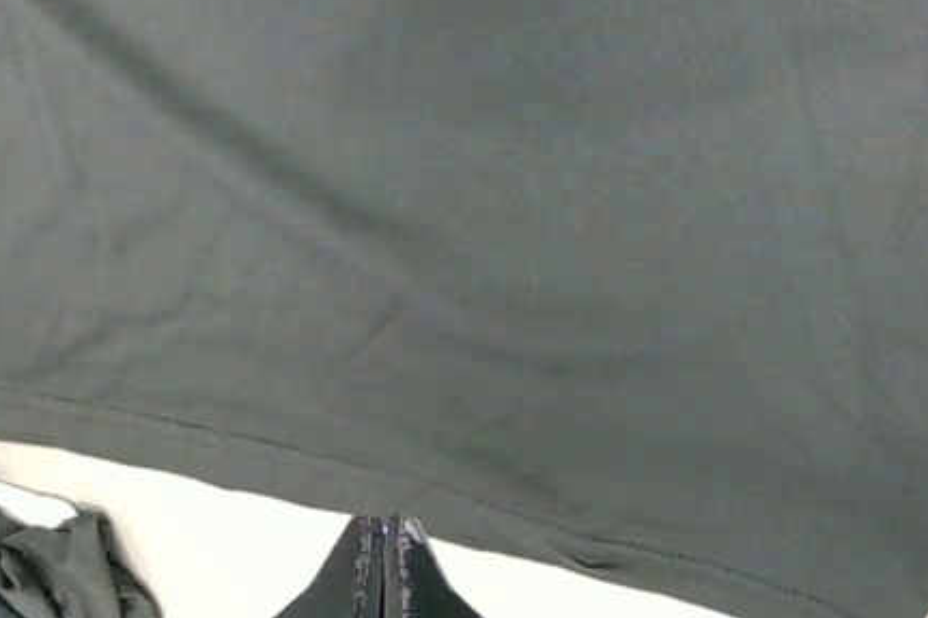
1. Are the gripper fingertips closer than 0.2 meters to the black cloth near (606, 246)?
yes
